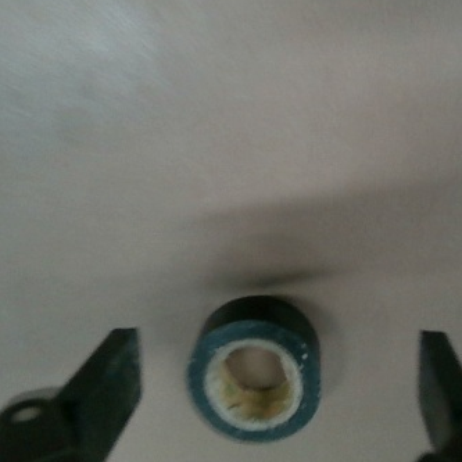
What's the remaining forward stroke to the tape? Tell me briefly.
That'd be 0.043 m.
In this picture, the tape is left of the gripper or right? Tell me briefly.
Hmm, left.
